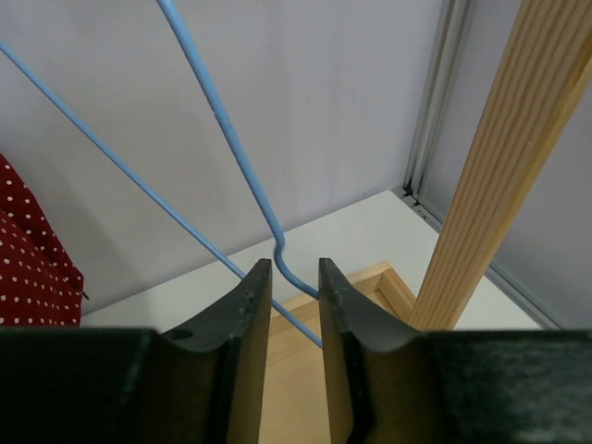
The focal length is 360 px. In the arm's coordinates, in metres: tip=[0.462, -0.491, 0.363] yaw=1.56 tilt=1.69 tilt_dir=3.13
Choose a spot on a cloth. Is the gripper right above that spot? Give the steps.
Cloth: pixel (42, 284)
Going straight down, the gripper lands: below the picture
Error right in the picture ≈ -0.190 m
Error up in the picture ≈ 0.060 m
Picture right, in the arm's axes = (cos(yaw), sin(yaw)) = (cos(1.56), sin(1.56)) = (0.011, 1.000)
Picture up, in the arm's axes = (-sin(yaw), cos(yaw)) = (-1.000, 0.011)
Move = error right * picture right + error up * picture up = -0.190 * (0.011, 1.000) + 0.060 * (-1.000, 0.011) = (-0.062, -0.189) m
Goal = tip + move = (0.462, -0.491) + (-0.062, -0.189) = (0.400, -0.680) m
Distance to move = sqrt((-0.062)^2 + (-0.189)^2) = 0.199 m
Lined up (within 0.02 m)? 0.199 >= 0.02, so no
